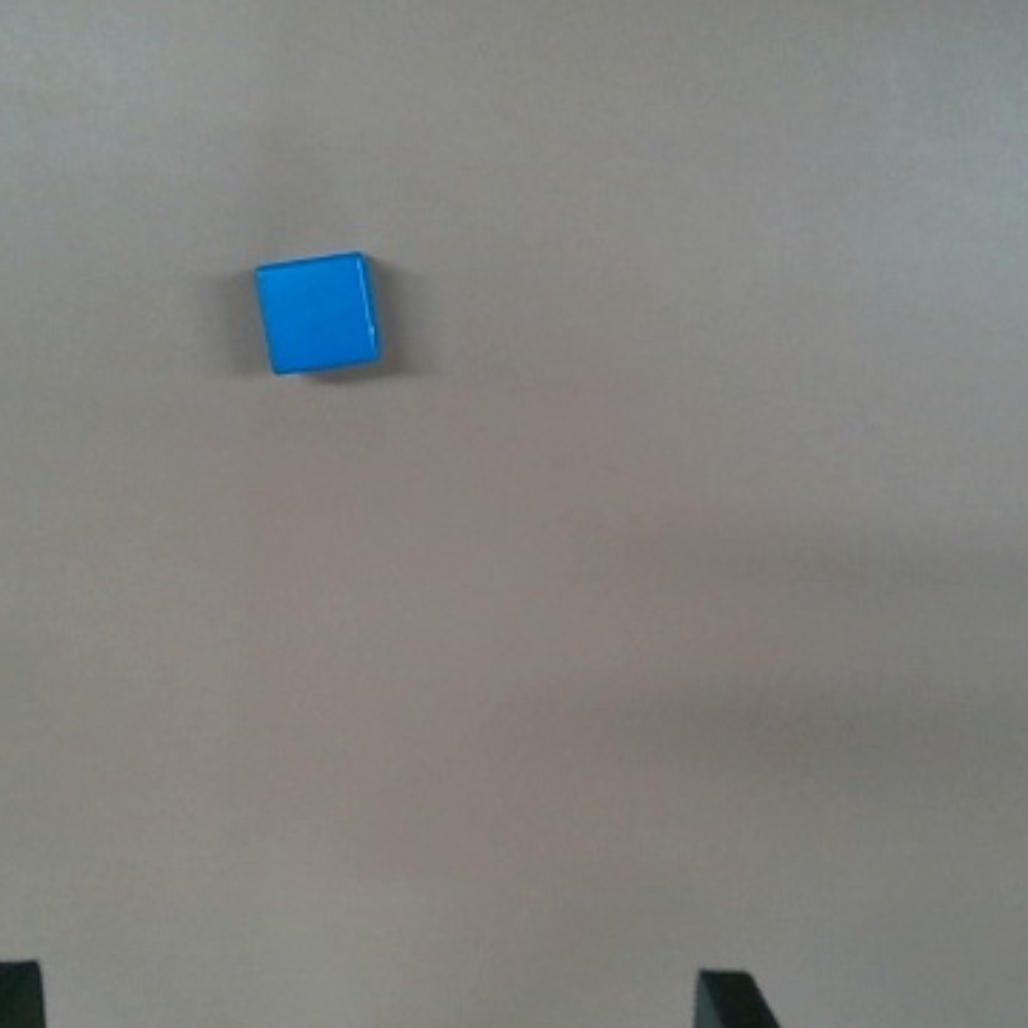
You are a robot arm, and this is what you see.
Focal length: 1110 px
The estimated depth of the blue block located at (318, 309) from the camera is 50.7 cm.
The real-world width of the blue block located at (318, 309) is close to 5.0 cm.
